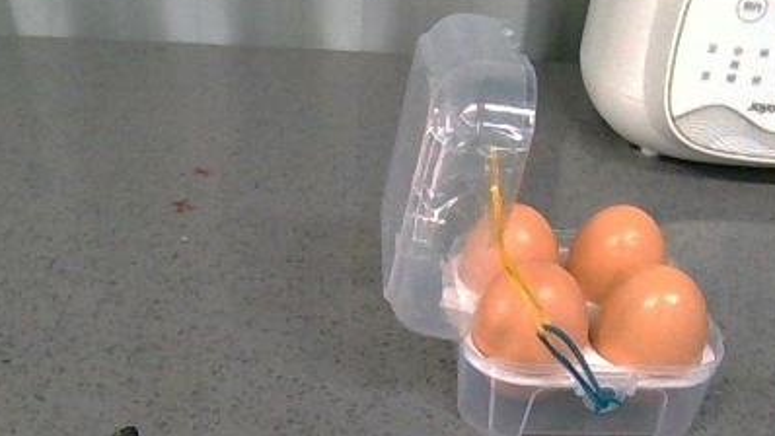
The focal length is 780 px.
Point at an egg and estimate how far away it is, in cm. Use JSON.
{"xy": [653, 320], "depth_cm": 27.5}
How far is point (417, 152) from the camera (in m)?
0.247
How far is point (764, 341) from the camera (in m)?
0.360
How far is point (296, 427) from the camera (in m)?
0.292
